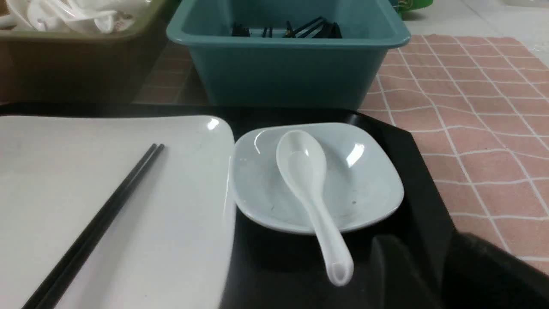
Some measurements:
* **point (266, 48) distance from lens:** 35.1 cm.
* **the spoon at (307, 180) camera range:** 32.0 cm.
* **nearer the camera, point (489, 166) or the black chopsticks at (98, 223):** The black chopsticks at (98, 223).
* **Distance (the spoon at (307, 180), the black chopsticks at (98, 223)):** 16.0 cm.
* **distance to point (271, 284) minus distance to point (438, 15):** -44.2 cm.
